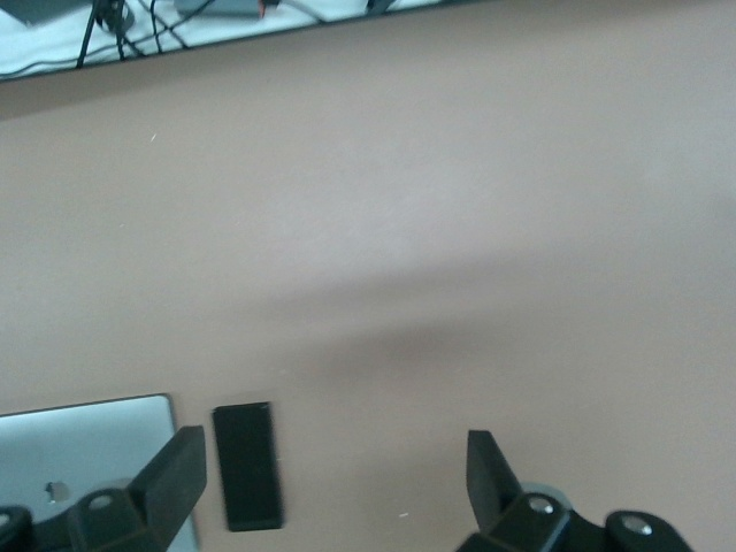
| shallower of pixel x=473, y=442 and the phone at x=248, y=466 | Pixel x=473, y=442. |
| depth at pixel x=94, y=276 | 54.0 cm. |
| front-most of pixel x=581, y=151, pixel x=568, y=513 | Pixel x=568, y=513. |
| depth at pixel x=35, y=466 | 54.8 cm. |
